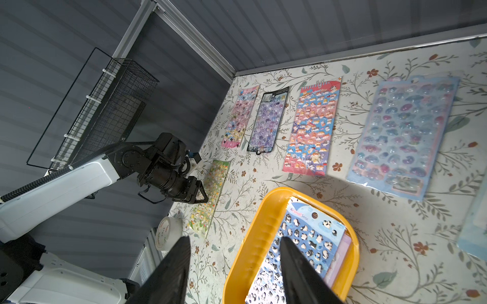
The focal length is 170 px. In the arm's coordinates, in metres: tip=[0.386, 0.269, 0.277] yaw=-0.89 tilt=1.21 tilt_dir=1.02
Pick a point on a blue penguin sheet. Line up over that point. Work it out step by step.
Blue penguin sheet: pixel (308, 237)
Going straight down, the gripper lands at: (346, 267)
Gap right in the image ≈ -0.047 m
Gap up in the image ≈ 0.042 m
Image right, in the arm's axes = (cos(yaw), sin(yaw)) = (cos(-0.89), sin(-0.89)) = (0.629, -0.777)
Image up, in the arm's axes = (-sin(yaw), cos(yaw)) = (0.777, 0.629)
Move = gap right × image right + gap up × image up = -0.047 × (0.629, -0.777) + 0.042 × (0.777, 0.629) = (0.003, 0.063) m
Goal = tip + move = (0.386, 0.269) + (0.003, 0.063) = (0.389, 0.332) m
Distance to move = √(0.003² + 0.063²) = 0.063 m
Lined up to begin with (within 0.02 m)? 0.063 ≥ 0.02, so no
